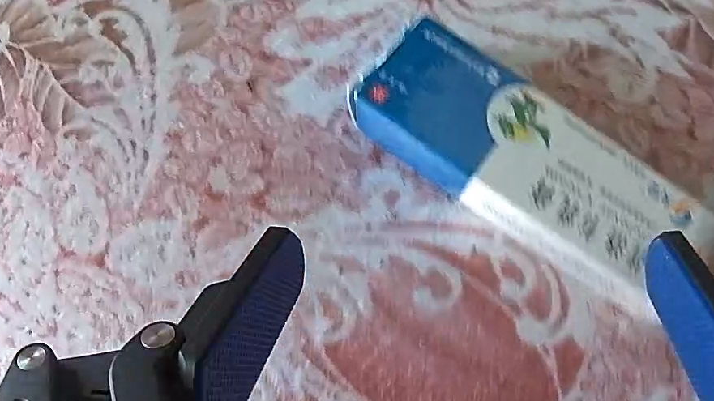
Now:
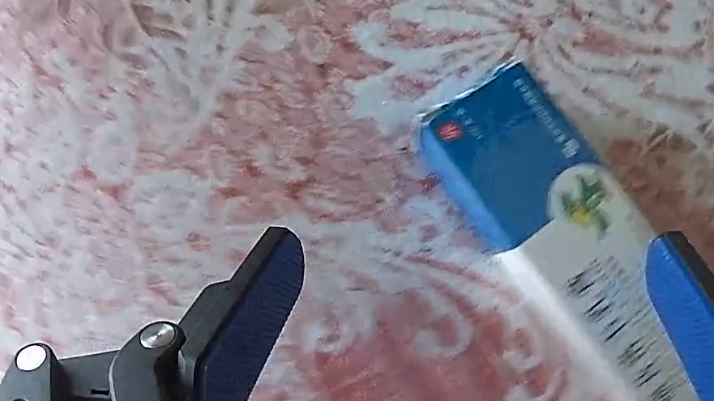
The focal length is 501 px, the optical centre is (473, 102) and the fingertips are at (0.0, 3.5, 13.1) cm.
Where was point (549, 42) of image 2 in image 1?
out of view
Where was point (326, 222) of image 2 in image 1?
[296, 220]
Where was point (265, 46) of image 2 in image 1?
[193, 80]
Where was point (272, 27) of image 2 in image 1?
[195, 62]
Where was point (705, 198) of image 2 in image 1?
[637, 93]
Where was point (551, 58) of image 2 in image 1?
[453, 11]
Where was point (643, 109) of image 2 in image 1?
[551, 31]
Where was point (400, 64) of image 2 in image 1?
[318, 57]
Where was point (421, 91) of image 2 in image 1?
[344, 76]
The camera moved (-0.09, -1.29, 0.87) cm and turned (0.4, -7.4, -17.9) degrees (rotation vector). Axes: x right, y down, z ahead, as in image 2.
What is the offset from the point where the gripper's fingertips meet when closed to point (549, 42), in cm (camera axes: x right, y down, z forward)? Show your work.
Match in image 1: out of view, so can't triangulate
Depth ≈ 16.2 cm
Right of the camera = (x − centre x) × depth ÷ focal length = (549 − 473) × 16.2 ÷ 501 = 2.5 cm
Down from the camera = (y − centre y) × depth ÷ focal length = (42 − 102) × 16.2 ÷ 501 = -1.9 cm
Offset = (right, down, depth) − fingertips = (2.5, -1.9, 16.2) − (0.0, 3.5, 13.1) = (2.5, -5.4, 3.1) cm
Between the fingers? no
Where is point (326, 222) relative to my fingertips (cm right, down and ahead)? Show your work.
Match in image 1: (296, 220)
Lens distortion: small
Without the rotation = (296, 220) rotated by (-0.4, 7.4, 17.9) degrees = (338, 171)
Parallax in y = 171 − 222 = -51 px
Pixels from centre = 171 − 102 = 69 px
Depth = (focal length × move down − pixels from centre × move ahead) ÷ parallax = (501 × (-1.29) − 69 × 0.87) ÷ (-51) = (-646.29 − 60.03) ÷ (-51) = -706.32 ÷ (-51) = 13.8 cm
Right of the camera ≈ -4.3 cm
Down from the camera ≈ 3.5 cm
Offset = (right, down, depth) − fingertips = (-4.3, 3.5, 13.8) − (0.0, 3.5, 13.1) = (-4.3, 0.0, 0.7) cm
Between the fingers? maybe
